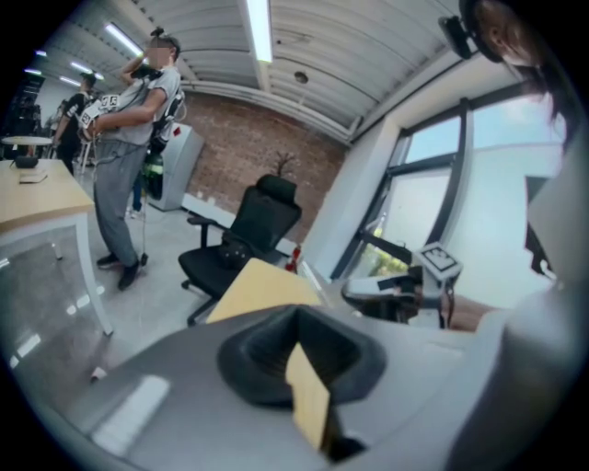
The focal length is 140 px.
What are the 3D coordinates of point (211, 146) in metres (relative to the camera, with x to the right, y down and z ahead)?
(-1.625, -1.710, 2.153)

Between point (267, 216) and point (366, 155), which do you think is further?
point (366, 155)

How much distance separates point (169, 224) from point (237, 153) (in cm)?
170.9

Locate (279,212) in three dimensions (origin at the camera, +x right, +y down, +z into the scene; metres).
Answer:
(-0.131, -0.178, 1.074)

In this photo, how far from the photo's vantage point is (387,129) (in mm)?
1301

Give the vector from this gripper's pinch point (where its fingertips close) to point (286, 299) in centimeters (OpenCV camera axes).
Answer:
(-3.9, 15.6, 32.1)

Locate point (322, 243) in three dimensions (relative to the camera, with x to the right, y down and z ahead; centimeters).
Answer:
(33.6, 9.8, 174.0)

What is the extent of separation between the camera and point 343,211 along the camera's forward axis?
1541 mm

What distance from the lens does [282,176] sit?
95.85 inches

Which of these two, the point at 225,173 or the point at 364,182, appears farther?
the point at 225,173

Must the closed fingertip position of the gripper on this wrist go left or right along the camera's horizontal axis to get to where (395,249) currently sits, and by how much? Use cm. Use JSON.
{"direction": "right", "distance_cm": 79.4}

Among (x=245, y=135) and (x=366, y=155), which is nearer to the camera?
(x=366, y=155)

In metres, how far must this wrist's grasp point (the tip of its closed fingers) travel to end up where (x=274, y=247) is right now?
1.00

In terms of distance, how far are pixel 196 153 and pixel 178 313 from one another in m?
2.65

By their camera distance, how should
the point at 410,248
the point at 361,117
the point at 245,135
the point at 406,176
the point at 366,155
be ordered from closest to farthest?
the point at 410,248, the point at 406,176, the point at 366,155, the point at 361,117, the point at 245,135

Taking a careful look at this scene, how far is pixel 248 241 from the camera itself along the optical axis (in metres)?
1.09

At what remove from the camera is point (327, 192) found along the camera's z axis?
8.422 ft

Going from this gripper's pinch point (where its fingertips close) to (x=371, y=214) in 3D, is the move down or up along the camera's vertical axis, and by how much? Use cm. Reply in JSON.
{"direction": "up", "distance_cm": 29.5}

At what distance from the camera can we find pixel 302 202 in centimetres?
258.6

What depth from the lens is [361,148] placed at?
1.79 metres

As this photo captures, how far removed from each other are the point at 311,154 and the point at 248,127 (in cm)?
131.5

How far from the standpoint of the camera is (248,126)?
7.027 feet

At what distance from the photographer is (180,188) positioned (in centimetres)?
208.1

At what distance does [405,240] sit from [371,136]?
1.54 m

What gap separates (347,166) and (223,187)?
226.2 cm

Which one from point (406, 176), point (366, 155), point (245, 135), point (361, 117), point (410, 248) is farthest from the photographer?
point (245, 135)

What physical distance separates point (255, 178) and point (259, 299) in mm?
2466
